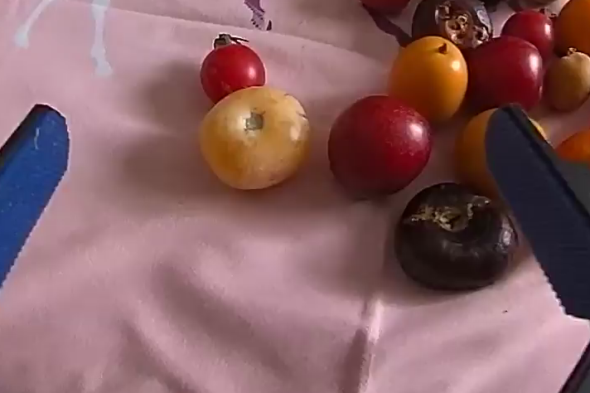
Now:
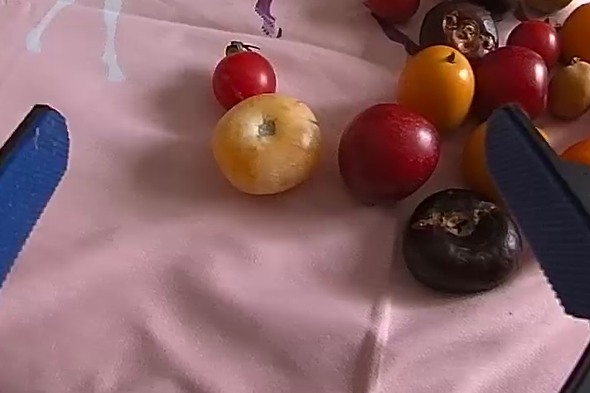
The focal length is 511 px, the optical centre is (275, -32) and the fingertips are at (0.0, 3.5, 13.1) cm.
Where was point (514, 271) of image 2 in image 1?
[509, 268]
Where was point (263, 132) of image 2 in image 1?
[250, 126]
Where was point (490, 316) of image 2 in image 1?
[484, 314]
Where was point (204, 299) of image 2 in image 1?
[192, 297]
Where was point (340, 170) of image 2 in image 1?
[329, 164]
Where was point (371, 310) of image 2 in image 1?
[362, 308]
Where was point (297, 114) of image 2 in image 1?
[286, 108]
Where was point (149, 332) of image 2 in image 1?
[137, 331]
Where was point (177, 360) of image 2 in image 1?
[165, 359]
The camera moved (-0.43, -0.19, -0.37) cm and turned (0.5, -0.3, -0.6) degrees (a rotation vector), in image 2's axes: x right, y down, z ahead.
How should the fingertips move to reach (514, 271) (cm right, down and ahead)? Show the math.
In image 1: (509, 268)
Lens distortion: too large to triangulate
Depth ≈ 15.6 cm
Right of the camera ≈ 9.2 cm
Down from the camera ≈ 11.7 cm
Offset = (right, down, depth) − fingertips = (9.2, 11.7, 15.6) − (0.0, 3.5, 13.1) = (9.2, 8.2, 2.5) cm
Would the fingertips close on that exact spot? no
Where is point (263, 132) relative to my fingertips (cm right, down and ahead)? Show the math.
In image 1: (250, 126)
Lens distortion: small
Without the rotation = (250, 126) rotated by (-0.5, 0.3, 0.6) degrees = (251, 131)
Parallax in x = 251 − 263 = -12 px
Pixels from centre = 251 − 275 = -24 px
Depth = (focal length × move right − pixels from centre × move ahead) / parallax = (511 × (-0.43) − (-24) × (-0.37)) / (-12) = (-219.73 − 8.88) / (-12) = -228.61 / (-12) = 19.1 cm
Right of the camera ≈ -0.5 cm
Down from the camera ≈ 6.3 cm
Offset = (right, down, depth) − fingertips = (-0.5, 6.3, 19.1) − (0.0, 3.5, 13.1) = (-0.5, 2.8, 6.0) cm
Would the fingertips close on that exact spot? no
